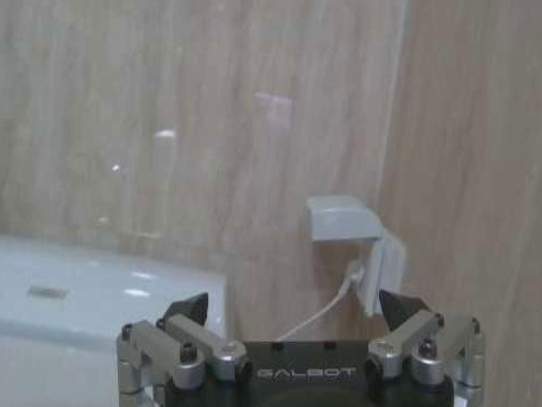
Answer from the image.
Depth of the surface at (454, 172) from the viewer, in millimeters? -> Approx. 437 millimeters
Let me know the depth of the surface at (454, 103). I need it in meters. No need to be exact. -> Approx. 0.46 meters
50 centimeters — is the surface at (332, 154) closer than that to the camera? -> No
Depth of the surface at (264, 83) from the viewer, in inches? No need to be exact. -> Approx. 26 inches
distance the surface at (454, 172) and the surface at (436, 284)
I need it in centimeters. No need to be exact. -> Approx. 11 centimeters
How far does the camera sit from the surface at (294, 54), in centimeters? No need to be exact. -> Approx. 65 centimeters
